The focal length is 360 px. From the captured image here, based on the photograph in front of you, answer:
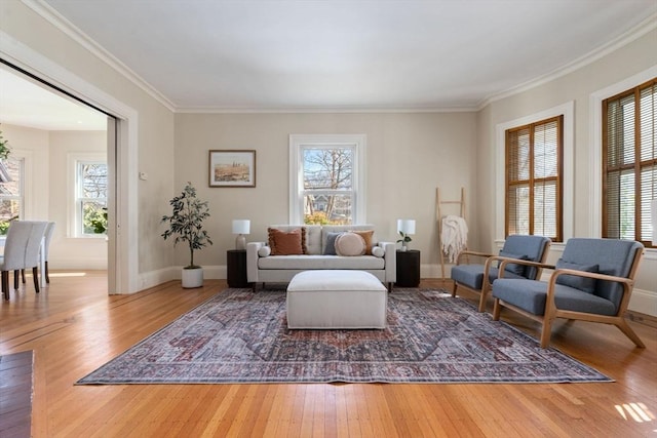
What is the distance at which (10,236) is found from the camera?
178 inches

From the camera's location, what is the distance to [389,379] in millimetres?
2111

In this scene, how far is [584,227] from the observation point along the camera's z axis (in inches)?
167

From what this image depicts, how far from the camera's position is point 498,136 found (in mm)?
5449

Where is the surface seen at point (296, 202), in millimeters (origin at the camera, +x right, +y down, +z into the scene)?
(-541, -275, 5977)

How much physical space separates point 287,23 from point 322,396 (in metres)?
3.21

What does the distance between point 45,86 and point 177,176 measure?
8.49 ft

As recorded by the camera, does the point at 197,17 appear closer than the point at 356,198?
Yes

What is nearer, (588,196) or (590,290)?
(590,290)

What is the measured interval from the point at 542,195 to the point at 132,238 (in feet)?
18.2

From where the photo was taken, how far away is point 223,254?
5.97 metres

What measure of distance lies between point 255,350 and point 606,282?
2.79m

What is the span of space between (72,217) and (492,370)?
822cm

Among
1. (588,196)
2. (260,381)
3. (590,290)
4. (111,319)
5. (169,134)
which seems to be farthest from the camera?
(169,134)

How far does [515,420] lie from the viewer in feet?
5.56

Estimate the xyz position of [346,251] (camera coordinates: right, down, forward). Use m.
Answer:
(0.25, 0.46, 5.04)

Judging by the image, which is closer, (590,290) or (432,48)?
(590,290)

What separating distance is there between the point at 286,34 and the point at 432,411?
350cm

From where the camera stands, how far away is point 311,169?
239 inches

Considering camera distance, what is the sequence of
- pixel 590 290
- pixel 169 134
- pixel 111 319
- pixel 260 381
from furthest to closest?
pixel 169 134, pixel 111 319, pixel 590 290, pixel 260 381

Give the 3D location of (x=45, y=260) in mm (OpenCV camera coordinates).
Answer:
(-4317, 627, 5449)

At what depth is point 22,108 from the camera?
19.7ft

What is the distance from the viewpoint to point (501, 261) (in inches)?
142
